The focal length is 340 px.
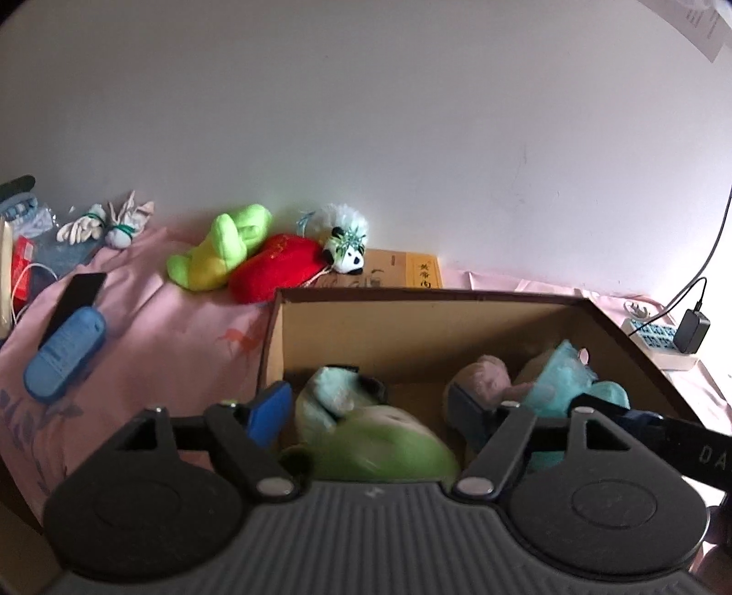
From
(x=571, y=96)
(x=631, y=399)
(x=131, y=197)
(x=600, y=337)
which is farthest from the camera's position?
(x=131, y=197)

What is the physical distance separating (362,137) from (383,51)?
0.474ft

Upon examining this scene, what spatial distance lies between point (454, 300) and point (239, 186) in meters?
0.43

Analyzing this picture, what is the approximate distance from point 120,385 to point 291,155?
41.0cm

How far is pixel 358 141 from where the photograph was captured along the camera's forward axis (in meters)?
0.48

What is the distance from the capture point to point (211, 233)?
1.305ft

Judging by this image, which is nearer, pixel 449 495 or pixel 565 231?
pixel 449 495

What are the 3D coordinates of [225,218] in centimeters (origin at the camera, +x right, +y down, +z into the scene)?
(-19.6, -11.0, 39.7)

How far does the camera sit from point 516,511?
5.0 cm

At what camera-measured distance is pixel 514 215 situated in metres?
0.53

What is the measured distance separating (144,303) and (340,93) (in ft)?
1.34

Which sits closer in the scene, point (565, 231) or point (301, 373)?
point (301, 373)

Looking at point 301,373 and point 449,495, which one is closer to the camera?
point 449,495

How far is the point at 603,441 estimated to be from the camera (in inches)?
2.87

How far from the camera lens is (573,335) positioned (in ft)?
1.09

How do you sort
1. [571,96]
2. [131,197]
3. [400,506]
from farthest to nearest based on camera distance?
[131,197] → [571,96] → [400,506]

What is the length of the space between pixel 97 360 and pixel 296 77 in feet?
1.55

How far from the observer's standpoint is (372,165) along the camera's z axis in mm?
497

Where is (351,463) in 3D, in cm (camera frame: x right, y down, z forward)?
(-1.2, 6.9, 13.7)

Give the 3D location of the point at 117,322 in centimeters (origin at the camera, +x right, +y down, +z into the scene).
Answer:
(-33.1, 2.3, 34.0)

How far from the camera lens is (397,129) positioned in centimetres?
46.6

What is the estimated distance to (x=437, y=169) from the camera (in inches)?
19.48

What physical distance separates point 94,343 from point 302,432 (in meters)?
0.29
